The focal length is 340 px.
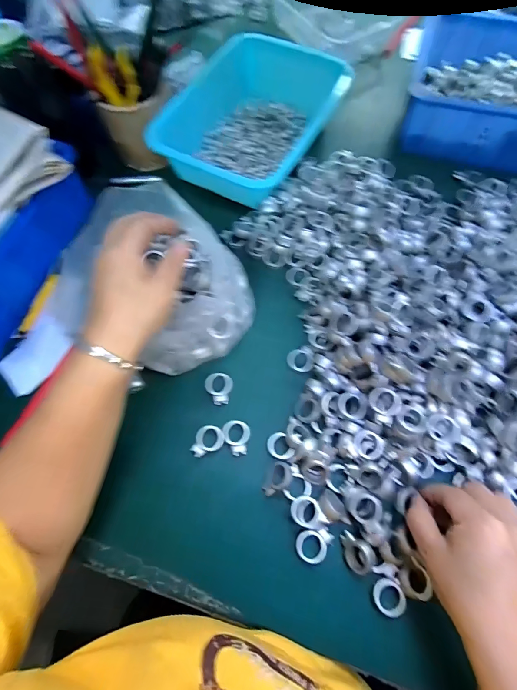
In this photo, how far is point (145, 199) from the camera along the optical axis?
0.331 m

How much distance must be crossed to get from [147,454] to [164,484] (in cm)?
3.6

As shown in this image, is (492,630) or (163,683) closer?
(163,683)

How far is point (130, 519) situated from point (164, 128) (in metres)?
0.475

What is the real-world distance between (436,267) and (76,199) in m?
0.438

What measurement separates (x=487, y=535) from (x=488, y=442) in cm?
10.6

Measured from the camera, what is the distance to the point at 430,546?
10.46 inches

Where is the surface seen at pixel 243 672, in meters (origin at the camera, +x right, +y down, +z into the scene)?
(-0.009, 0.198, 0.207)

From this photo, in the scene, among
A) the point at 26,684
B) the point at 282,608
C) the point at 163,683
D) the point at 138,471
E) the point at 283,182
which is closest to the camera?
the point at 26,684

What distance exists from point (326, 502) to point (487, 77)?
62.1cm

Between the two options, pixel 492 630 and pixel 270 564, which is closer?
pixel 492 630

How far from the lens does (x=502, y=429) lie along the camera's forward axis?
0.312 metres

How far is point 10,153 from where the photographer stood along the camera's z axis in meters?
0.339

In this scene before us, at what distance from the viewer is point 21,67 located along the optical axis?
1.209ft

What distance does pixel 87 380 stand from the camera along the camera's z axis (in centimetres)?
26.3

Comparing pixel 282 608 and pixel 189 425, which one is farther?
pixel 189 425

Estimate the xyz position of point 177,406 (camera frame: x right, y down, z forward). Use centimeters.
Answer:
(-9.0, 6.7, 37.7)

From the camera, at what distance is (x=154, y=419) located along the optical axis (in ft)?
1.215

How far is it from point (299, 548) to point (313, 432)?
0.105 m

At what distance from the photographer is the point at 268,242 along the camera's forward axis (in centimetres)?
43.0

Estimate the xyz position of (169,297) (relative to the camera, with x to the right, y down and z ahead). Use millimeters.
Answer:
(-73, -39, 281)

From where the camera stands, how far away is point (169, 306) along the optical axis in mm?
287

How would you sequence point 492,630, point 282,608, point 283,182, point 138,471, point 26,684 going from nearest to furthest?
point 26,684 → point 492,630 → point 282,608 → point 138,471 → point 283,182
